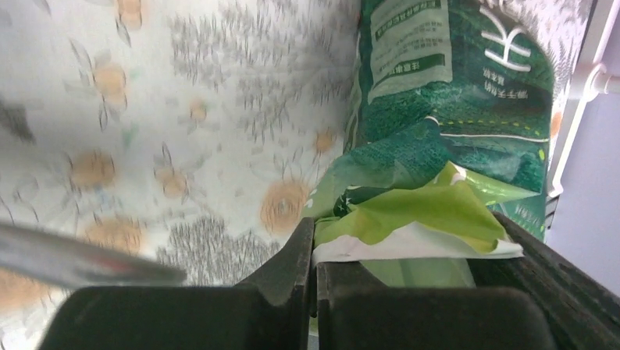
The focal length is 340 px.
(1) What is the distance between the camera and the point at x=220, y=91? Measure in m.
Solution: Approximately 0.186 m.
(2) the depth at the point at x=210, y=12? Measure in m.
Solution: Approximately 0.172 m.
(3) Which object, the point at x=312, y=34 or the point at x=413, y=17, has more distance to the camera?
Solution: The point at x=312, y=34.
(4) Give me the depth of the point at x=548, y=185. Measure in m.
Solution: Approximately 0.547 m.
